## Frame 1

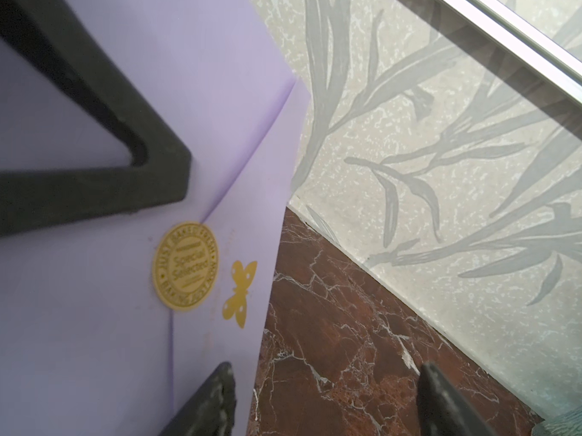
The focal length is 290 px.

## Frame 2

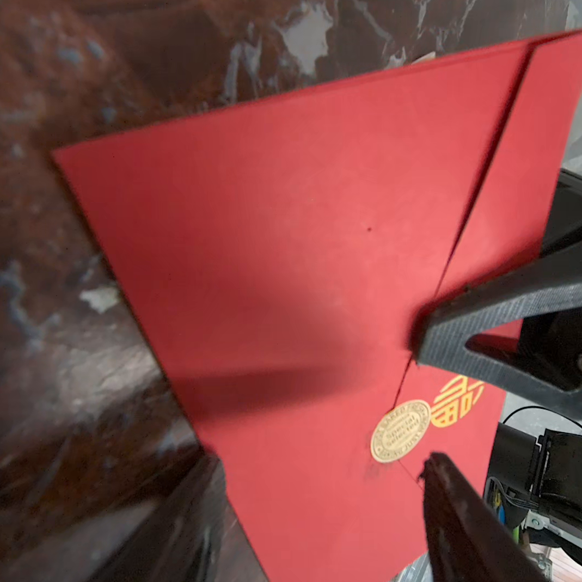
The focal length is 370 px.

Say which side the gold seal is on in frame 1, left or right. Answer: Left
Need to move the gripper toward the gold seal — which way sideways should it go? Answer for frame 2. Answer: Right
